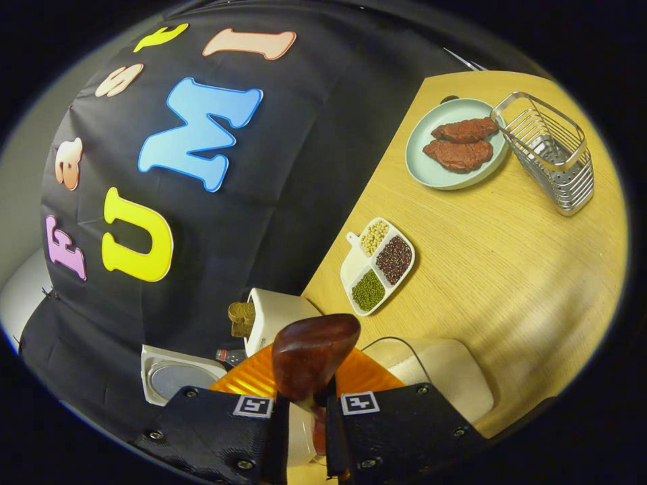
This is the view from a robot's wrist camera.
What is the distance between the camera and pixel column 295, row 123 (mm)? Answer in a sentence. The camera sees pixel column 295, row 123 at a depth of 490 millimeters.
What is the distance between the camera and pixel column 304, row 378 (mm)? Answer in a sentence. The camera sees pixel column 304, row 378 at a depth of 67 millimeters.
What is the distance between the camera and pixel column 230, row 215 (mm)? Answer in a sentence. The camera sees pixel column 230, row 215 at a depth of 565 millimeters.
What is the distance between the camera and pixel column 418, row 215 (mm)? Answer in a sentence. The camera sees pixel column 418, row 215 at a depth of 344 millimeters.
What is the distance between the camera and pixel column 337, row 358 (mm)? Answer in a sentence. The camera sees pixel column 337, row 358 at a depth of 67 millimeters.
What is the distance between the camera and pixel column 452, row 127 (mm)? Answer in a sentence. The camera sees pixel column 452, row 127 at a depth of 273 millimeters.
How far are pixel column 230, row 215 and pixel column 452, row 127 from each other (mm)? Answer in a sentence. The direct distance between pixel column 230, row 215 and pixel column 452, row 127 works out to 585 millimeters.
